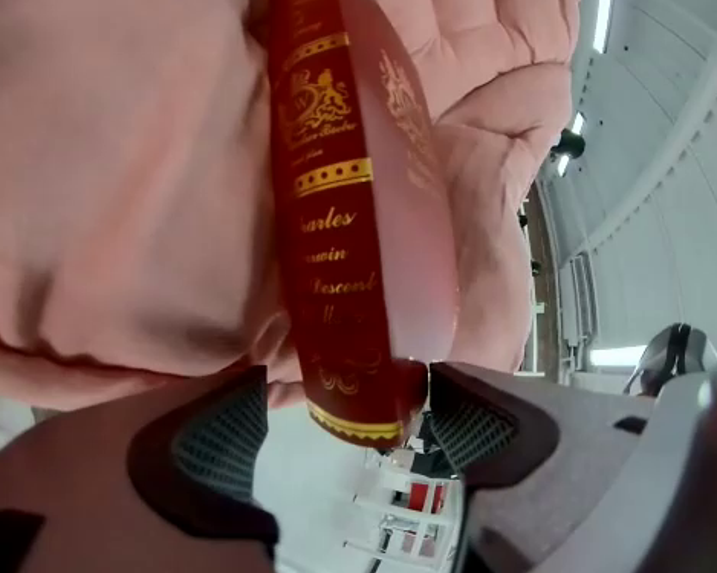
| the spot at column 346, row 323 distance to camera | 6.4 cm |
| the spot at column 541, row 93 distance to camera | 30.1 cm |
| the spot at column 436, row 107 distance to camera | 30.5 cm |
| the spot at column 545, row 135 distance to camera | 32.8 cm |
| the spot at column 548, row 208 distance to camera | 381.9 cm |
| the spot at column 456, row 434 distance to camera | 7.1 cm |
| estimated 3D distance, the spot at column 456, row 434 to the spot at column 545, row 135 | 54.5 cm |
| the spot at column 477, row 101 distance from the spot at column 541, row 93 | 16.7 cm |
